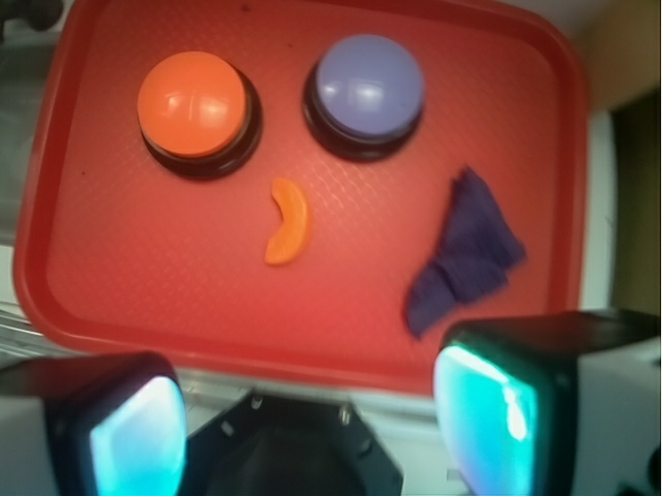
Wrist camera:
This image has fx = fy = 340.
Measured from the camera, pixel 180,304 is 9 inches away.
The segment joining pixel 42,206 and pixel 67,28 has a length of 5 inches.
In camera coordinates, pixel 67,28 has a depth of 9 inches.
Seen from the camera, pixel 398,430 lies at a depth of 9 inches.
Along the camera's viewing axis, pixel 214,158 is 9 inches out.
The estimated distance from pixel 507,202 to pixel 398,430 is 7 inches.
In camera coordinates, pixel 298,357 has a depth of 9 inches.
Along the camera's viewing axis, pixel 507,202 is 10 inches out.
